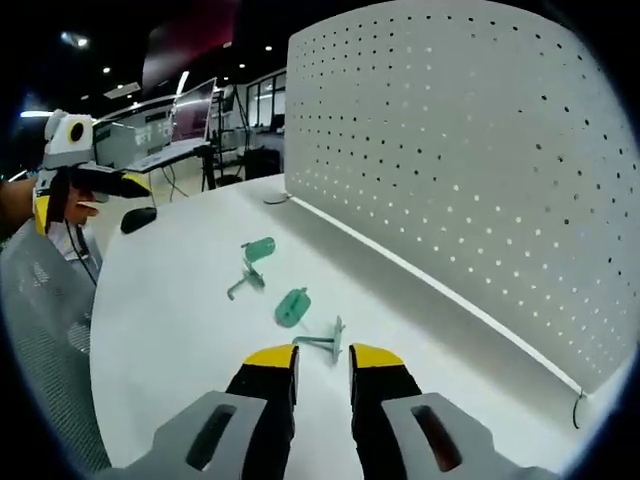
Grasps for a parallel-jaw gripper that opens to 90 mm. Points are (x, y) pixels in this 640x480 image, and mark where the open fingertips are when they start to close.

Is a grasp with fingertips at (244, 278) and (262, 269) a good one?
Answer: Yes

